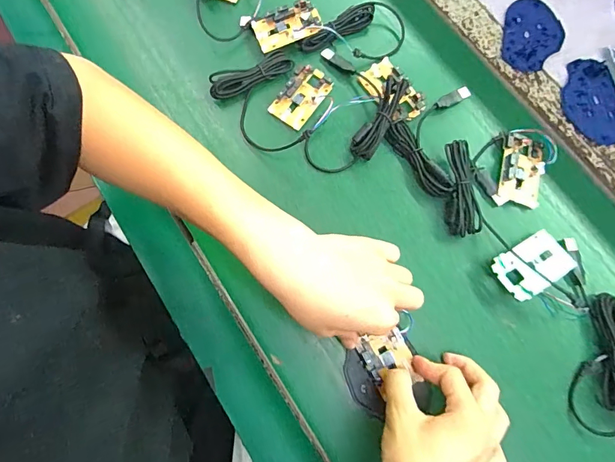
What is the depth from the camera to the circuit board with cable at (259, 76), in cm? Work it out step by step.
Edge pixels: (209, 82), (331, 82)
Actual span parallel to the image plane ≈ 13.7 cm
Span in pixels = 331 - 209 = 122 px
Focal length ≈ 400 px
Depth = focal length · actual span / span in pixels = 400 · 13.7 / 122 = 44.9 cm
